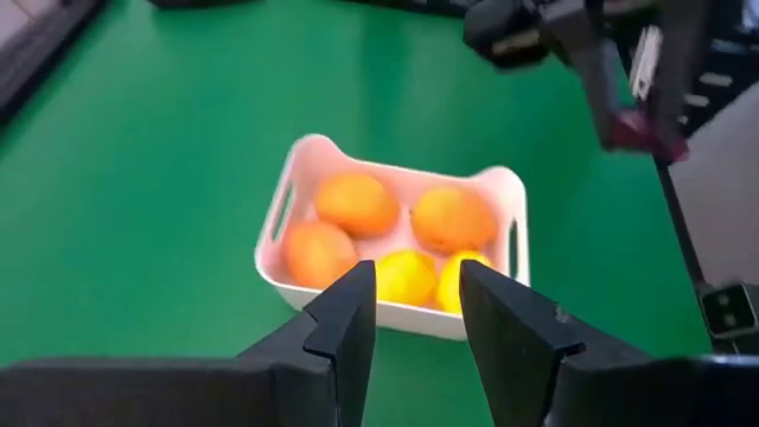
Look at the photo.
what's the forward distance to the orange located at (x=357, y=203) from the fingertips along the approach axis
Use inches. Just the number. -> 8.5
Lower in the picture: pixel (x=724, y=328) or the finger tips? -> pixel (x=724, y=328)
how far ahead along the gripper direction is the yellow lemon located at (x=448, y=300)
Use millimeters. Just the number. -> 165
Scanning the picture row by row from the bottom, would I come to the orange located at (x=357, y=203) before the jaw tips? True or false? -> false
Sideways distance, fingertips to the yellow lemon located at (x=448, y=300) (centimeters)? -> 4.1 right
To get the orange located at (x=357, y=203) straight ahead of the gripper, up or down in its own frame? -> down
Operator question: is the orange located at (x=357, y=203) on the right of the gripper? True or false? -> false
